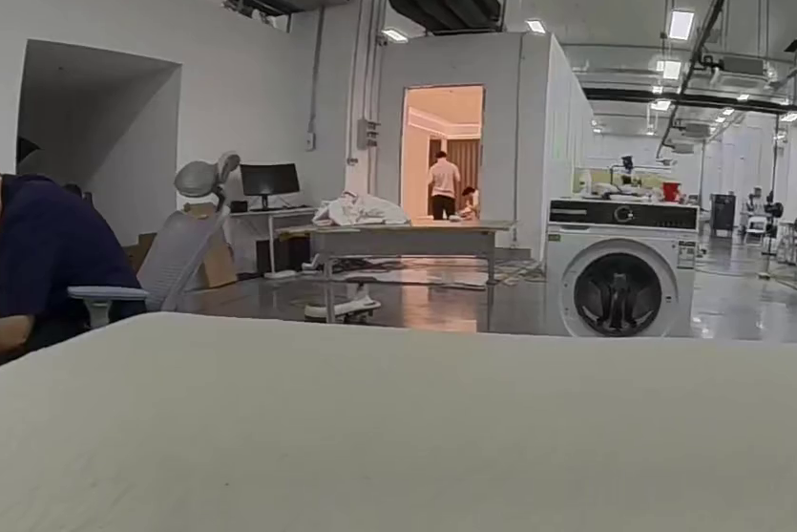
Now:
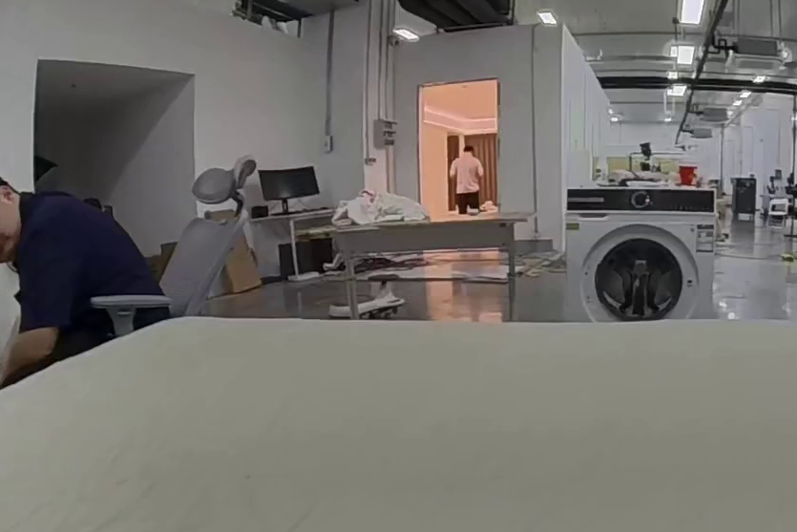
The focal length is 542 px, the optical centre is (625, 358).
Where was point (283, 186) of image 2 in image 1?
[263, 182]
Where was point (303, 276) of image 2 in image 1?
[279, 274]
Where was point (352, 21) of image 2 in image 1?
[342, 19]
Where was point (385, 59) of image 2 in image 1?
[372, 60]
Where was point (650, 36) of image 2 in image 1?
[637, 50]
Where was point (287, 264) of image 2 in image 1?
[264, 261]
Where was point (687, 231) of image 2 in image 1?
[668, 247]
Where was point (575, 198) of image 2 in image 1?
[557, 209]
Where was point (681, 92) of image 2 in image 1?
[664, 106]
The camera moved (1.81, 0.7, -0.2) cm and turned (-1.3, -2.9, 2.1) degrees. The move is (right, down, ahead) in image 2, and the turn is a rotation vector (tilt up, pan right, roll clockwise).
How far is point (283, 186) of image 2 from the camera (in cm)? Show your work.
Match in image 1: (263, 182)
Lens distortion: too large to triangulate
Depth by eye ≈ 518.6 cm
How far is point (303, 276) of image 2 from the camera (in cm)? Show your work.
Match in image 1: (279, 274)
Lens distortion: too large to triangulate
Depth by eye ≈ 543.4 cm
